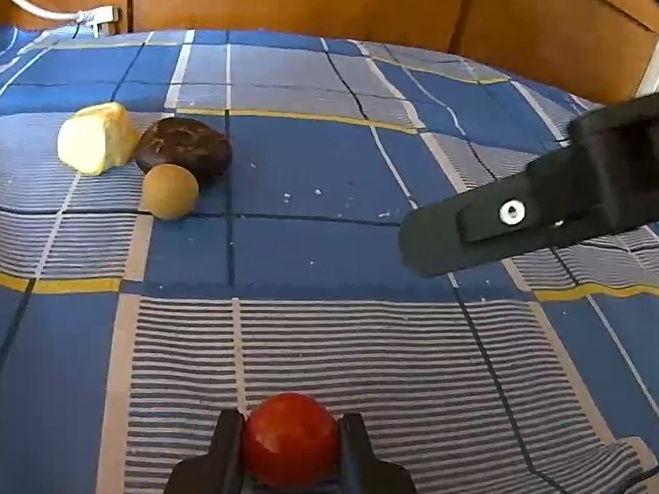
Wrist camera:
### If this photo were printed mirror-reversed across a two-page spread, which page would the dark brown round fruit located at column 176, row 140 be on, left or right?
right

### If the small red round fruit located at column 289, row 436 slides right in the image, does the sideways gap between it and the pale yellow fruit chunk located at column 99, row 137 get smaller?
no

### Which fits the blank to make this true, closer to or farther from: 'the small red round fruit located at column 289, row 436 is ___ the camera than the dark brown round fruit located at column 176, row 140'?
closer to

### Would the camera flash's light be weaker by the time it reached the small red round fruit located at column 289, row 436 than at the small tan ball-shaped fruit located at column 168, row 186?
no

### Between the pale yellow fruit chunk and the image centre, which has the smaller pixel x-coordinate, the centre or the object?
the object

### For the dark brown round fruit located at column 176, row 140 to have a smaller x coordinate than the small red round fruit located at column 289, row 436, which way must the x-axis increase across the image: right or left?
right

